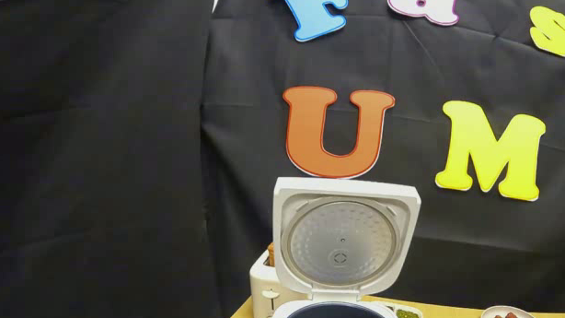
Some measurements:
Q1. How far does the camera sit from point x=97, y=306 in cm?
A1. 54.6

Q2. what's the real distance point x=564, y=255 to the white appliance located at x=261, y=294
Measure in cm.
A2. 91.9

Q3. I'd like the distance from the camera to the white appliance located at x=261, y=294. Measure in cm.
A3. 53.8

